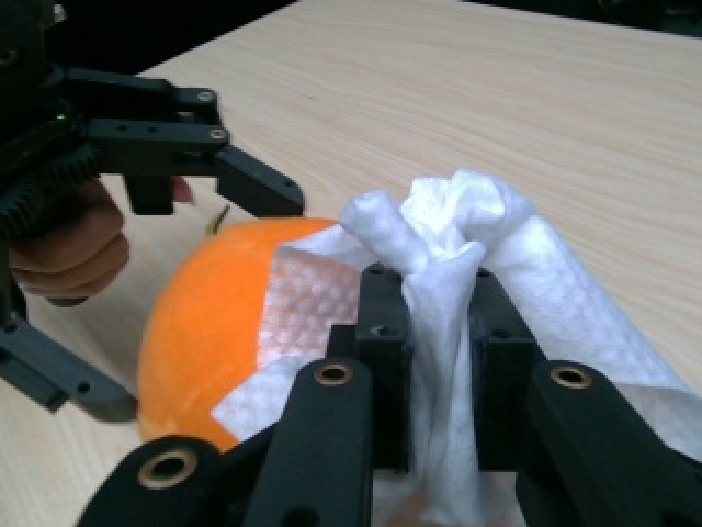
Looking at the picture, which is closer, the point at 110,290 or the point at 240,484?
the point at 240,484

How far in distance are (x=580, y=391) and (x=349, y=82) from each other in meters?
0.428

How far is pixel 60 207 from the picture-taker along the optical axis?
0.665ft

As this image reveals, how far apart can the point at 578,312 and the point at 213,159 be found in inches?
5.74

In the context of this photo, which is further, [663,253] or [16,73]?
[663,253]

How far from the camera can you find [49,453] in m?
0.227

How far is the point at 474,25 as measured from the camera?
497mm

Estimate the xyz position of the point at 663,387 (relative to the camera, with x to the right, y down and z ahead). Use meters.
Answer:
(0.060, 0.024, 0.088)

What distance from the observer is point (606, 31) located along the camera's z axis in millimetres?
441

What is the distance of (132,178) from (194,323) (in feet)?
0.350

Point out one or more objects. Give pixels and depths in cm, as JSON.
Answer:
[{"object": "bunched white wipe", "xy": [461, 251], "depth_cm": 8.9}, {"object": "orange", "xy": [209, 319], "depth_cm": 11.7}]

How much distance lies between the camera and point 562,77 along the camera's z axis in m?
0.392

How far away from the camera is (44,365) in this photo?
136 mm

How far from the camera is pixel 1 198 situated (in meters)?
0.168

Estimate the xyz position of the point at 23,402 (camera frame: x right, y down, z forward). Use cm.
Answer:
(-16.6, 7.1, 25.0)

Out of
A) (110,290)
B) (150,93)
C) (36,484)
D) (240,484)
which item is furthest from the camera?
(110,290)

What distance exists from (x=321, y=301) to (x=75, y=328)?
23.1 cm

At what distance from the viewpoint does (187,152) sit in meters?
0.189
